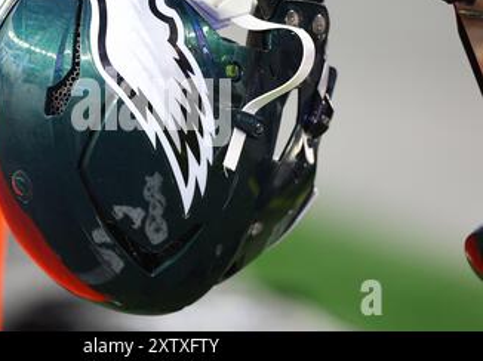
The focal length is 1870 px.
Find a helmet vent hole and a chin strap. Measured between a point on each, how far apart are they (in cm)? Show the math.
Helmet vent hole: pixel (73, 74), depth ≈ 131.3 cm
Chin strap: pixel (274, 92), depth ≈ 132.8 cm
Difference in the image plane ≈ 14.3 cm
Depth difference = 132.8 - 131.3 = 1.5 cm
Straight-line distance = √(difference in the image plane² + depth difference²) = √(14.3² + 1.5²) = 14.4 cm
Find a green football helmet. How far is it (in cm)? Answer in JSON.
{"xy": [147, 125], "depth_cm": 131.2}
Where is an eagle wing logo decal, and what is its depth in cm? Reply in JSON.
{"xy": [154, 74], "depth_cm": 131.0}
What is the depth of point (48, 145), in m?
1.326
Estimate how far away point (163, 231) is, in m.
1.350
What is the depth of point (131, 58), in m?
1.312
